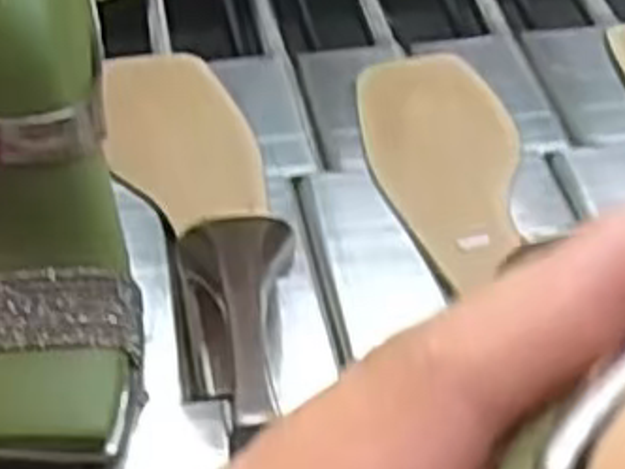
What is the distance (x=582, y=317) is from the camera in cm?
14.5

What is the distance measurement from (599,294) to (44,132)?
0.343m

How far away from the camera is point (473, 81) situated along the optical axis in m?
0.629

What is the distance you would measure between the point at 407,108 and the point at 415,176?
49mm

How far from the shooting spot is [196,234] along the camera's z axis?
47.3cm

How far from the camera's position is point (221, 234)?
1.534 ft

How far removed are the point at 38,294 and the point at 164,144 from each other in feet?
0.431

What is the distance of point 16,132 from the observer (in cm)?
45.4

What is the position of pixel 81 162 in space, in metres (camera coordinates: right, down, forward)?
(-0.092, -0.029, 0.466)

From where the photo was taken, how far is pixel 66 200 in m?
0.467

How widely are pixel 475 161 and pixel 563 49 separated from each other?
4.48 inches

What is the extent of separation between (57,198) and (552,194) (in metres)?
0.247

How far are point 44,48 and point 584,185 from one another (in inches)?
11.06

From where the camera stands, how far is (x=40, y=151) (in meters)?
0.458

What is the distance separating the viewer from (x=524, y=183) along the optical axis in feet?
1.927

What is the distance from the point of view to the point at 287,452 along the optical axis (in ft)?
0.449

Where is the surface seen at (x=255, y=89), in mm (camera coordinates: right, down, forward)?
(-31, -78, 635)

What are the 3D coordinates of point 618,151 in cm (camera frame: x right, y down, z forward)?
(15.0, -4.2, 61.0)
